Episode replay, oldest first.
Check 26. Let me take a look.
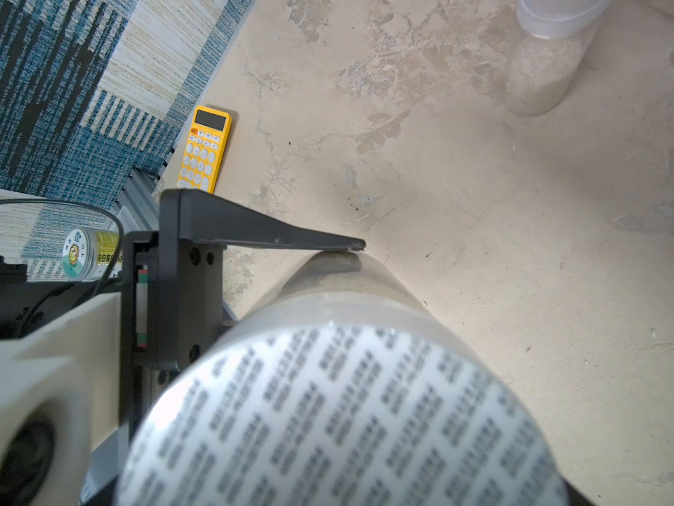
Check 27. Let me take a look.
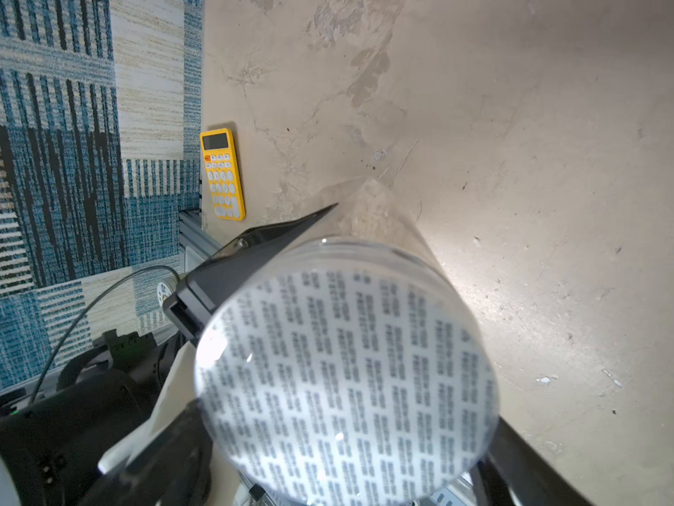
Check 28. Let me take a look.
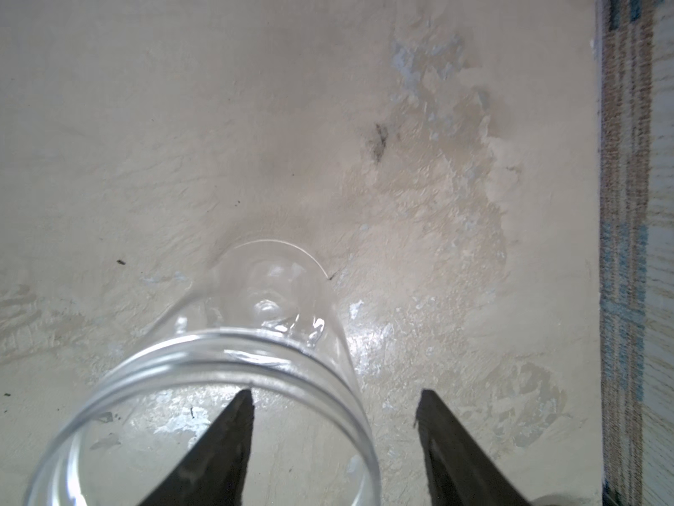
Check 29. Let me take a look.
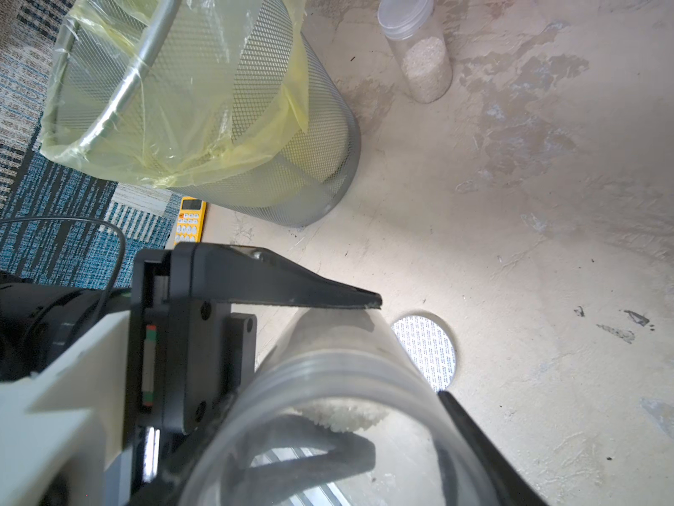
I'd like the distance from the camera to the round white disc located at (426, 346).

Roughly 324 millimetres

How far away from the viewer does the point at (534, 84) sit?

Roughly 317 millimetres

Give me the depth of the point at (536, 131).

Roughly 308 millimetres

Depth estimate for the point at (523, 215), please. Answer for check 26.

Roughly 280 millimetres

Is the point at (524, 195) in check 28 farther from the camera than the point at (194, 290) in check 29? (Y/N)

Y

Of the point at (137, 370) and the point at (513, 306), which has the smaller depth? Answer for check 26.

The point at (137, 370)

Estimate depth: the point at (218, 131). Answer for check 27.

Roughly 459 millimetres

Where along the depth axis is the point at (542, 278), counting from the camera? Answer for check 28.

Roughly 206 millimetres

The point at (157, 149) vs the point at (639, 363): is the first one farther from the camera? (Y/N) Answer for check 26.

Y

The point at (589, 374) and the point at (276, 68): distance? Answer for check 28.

Roughly 315 millimetres

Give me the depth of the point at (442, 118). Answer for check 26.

Roughly 320 millimetres

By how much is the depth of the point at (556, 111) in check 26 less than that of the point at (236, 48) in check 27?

144 millimetres

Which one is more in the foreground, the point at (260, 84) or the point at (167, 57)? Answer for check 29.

The point at (167, 57)

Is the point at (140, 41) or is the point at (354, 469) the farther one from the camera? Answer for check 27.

The point at (140, 41)

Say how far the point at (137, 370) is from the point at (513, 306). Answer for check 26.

Roughly 301 millimetres

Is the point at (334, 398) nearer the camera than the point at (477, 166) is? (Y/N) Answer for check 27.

Y

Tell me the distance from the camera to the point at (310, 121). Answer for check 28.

Roughly 162 millimetres

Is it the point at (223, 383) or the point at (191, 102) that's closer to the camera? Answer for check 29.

The point at (223, 383)

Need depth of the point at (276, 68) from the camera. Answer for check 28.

Roughly 154 millimetres

